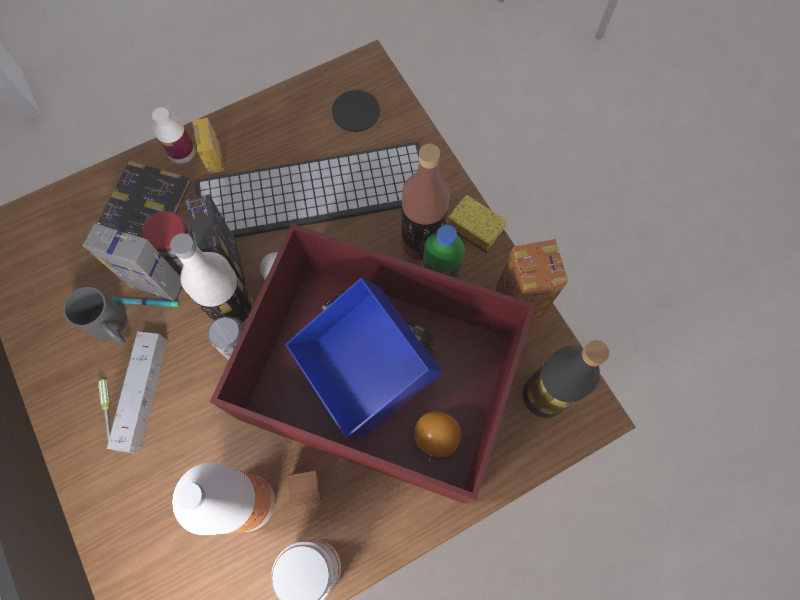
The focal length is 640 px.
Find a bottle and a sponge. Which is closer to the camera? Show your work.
Bottle: at (444, 252), depth ≈ 99.6 cm
Sponge: at (476, 223), depth ≈ 114.8 cm
Compare the depths: 99.6 < 114.8
Closer to the camera: bottle
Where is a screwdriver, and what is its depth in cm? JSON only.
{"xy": [104, 402], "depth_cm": 106.7}
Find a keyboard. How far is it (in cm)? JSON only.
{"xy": [312, 189], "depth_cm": 119.8}
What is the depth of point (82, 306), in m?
1.089
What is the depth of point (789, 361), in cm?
189.0
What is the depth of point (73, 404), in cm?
107.8
